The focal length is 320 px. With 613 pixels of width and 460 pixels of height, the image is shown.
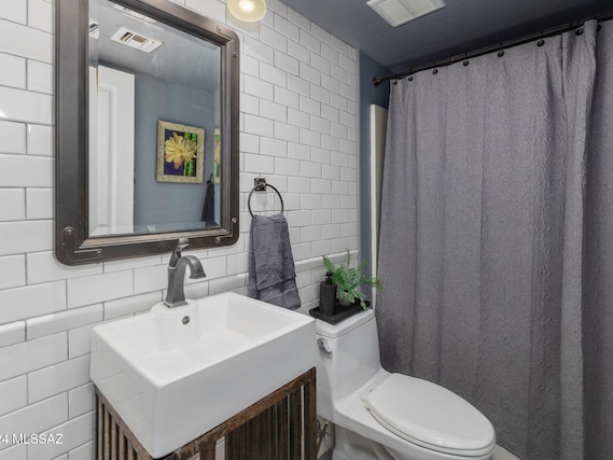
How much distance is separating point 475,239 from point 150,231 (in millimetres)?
1529

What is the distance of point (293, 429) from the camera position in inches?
41.3

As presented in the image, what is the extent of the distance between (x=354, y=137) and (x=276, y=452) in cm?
162

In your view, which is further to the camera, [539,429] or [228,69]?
[539,429]

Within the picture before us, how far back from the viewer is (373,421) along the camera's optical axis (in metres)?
1.34

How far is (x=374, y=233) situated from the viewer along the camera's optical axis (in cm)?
210

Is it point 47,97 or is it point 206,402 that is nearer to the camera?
point 206,402

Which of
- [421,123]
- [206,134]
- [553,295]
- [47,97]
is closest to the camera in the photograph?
[47,97]

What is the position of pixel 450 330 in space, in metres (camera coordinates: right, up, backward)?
(0.80, -0.55, -1.77)

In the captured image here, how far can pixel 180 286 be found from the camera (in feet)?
3.54

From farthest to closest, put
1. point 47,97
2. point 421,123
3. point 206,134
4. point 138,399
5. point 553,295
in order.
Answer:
point 421,123 > point 553,295 > point 206,134 > point 47,97 > point 138,399

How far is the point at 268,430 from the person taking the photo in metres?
1.07

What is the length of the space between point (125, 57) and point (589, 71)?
5.88ft

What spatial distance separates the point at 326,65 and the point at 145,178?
1.15 metres

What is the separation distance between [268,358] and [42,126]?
0.87m

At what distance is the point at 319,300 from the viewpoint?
5.52 ft

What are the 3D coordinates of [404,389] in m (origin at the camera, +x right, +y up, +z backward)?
(0.46, -0.74, -1.51)

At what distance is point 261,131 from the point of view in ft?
4.68

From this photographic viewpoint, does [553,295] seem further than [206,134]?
Yes

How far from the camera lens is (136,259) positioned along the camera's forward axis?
1.08 meters

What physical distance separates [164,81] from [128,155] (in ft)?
0.98

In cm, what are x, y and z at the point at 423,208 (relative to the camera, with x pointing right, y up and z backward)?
(68, 13, -187)

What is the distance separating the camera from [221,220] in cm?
129
